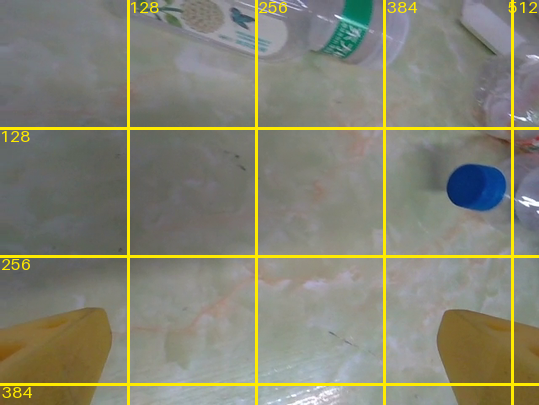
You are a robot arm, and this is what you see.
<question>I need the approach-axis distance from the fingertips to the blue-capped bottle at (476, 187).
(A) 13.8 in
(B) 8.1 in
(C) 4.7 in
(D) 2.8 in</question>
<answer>C</answer>
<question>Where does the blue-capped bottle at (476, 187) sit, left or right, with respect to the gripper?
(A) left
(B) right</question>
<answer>B</answer>
